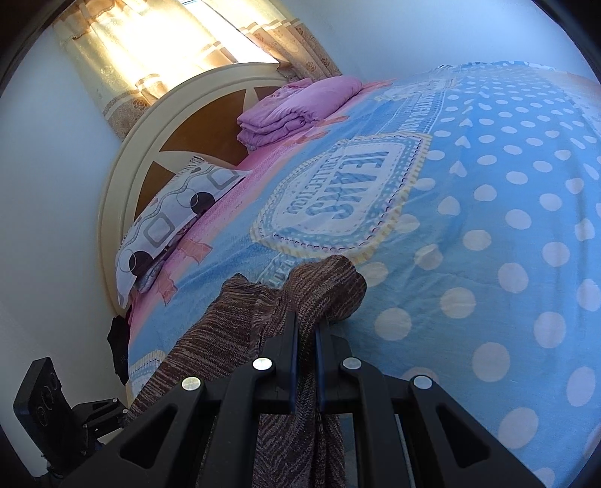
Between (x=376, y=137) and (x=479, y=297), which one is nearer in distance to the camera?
(x=479, y=297)

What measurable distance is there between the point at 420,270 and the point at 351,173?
236mm

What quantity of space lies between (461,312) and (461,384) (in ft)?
0.188

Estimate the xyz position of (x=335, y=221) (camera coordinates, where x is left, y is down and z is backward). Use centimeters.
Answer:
(-4.2, -4.8, -30.4)

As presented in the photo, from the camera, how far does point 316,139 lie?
60.3 centimetres

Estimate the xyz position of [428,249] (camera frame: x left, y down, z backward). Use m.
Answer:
(-0.120, -0.008, -0.199)

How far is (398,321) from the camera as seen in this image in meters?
0.172

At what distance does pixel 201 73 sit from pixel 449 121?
1142 millimetres

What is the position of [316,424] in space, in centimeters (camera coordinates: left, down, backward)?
(-0.6, 8.1, -9.0)

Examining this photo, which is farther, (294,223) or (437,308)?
(294,223)

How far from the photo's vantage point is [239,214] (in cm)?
51.3

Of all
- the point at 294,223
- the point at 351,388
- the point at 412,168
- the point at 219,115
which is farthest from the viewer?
the point at 219,115

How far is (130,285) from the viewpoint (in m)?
0.535

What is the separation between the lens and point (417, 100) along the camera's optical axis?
0.455 metres

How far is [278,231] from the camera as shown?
36.5 centimetres

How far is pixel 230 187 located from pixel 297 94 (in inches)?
22.36

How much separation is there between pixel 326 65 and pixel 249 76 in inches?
26.29

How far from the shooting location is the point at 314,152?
53.4cm

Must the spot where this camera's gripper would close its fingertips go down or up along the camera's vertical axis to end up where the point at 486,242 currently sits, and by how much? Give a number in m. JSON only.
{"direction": "up", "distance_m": 0.050}

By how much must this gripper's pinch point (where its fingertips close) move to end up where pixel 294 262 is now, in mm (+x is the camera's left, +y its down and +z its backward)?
(12, -30, -162)

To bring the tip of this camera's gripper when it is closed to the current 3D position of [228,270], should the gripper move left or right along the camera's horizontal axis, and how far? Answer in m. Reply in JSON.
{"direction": "left", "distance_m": 0.125}

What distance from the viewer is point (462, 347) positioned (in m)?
0.128

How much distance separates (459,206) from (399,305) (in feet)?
0.436

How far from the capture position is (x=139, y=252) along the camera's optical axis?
0.556 m

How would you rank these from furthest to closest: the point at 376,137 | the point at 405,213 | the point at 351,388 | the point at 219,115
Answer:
1. the point at 219,115
2. the point at 376,137
3. the point at 405,213
4. the point at 351,388

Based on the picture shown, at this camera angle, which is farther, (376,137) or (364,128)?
(364,128)

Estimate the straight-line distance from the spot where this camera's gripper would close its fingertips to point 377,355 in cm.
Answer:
7.7
